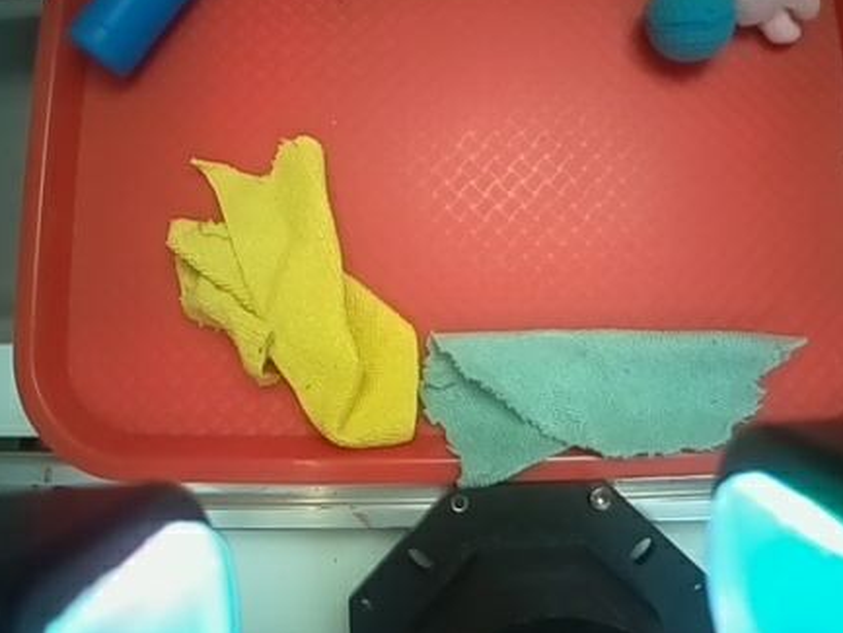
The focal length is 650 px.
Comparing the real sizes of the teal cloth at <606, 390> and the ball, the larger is the teal cloth.
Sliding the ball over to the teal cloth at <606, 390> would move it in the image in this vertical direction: down.
